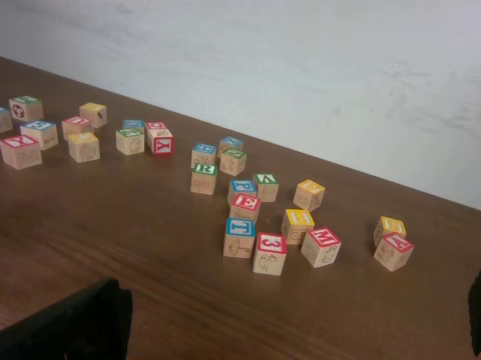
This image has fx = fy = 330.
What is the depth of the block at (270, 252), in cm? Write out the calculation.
Actual span ≈ 4.0 cm
Edges: (268, 273), (272, 234)
Span in the image = √((272 - 268)² + (273 - 234)²) = 39 px
Distance from the camera = focal length · actual span / span in the image = 330 · 4.0 / 39 = 33.8 cm
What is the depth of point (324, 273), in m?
0.361
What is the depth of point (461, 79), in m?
0.517
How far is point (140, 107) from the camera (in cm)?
66.8
